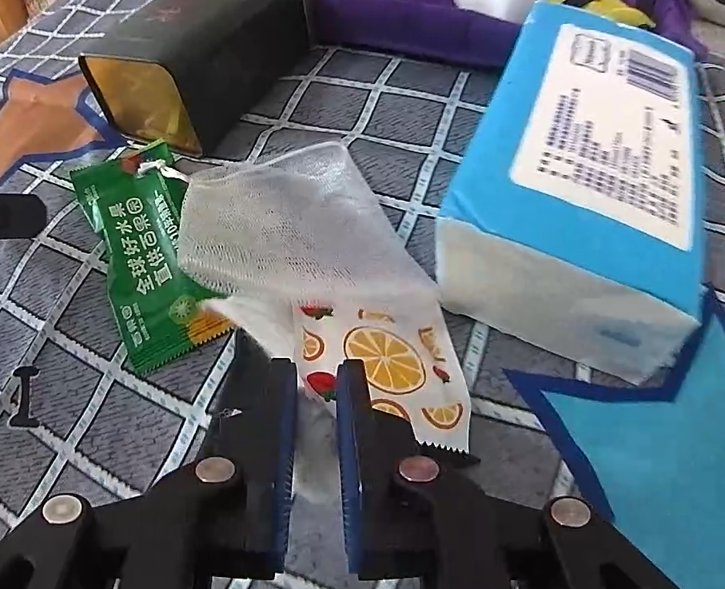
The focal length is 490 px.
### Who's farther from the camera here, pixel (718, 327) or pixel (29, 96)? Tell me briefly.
Pixel (29, 96) is farther.

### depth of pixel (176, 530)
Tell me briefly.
The depth is 2.5 in.

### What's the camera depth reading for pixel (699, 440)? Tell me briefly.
It's 5.8 in away.

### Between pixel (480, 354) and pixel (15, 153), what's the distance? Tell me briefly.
The distance is about 12.1 in.

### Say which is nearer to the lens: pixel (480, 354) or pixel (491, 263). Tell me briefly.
Pixel (491, 263) is nearer.

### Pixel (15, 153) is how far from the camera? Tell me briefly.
About 10.2 in.

